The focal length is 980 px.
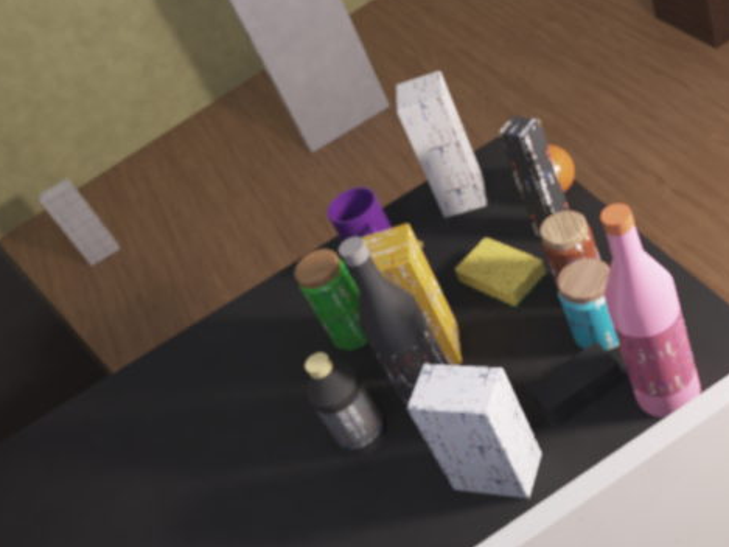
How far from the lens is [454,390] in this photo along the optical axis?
1079mm

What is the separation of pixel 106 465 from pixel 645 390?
794 millimetres

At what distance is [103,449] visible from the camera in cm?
148.9

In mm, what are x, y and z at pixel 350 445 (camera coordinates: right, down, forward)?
(-17, 223, 1277)

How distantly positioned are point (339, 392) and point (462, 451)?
7.23 inches

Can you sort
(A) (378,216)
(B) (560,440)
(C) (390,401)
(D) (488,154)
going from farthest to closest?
(D) (488,154)
(A) (378,216)
(C) (390,401)
(B) (560,440)

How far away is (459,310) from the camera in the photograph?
140.5 centimetres

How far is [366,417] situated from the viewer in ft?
4.12

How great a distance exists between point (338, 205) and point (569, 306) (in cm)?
45.3

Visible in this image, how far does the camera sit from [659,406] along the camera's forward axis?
1.14 m

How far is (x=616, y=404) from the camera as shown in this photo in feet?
3.90

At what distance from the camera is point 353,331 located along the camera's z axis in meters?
1.40

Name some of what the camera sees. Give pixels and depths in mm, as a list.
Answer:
- sponge (501,272): 1378 mm
- box (476,429): 1071 mm
- jar (586,302): 1189 mm

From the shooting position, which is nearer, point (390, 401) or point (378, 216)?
point (390, 401)

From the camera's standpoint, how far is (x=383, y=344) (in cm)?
116.7

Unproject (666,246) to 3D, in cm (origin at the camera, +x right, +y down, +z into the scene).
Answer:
(79.6, -7.1, 253.8)

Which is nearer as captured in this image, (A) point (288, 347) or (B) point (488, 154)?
(A) point (288, 347)

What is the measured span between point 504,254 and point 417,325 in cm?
28.6
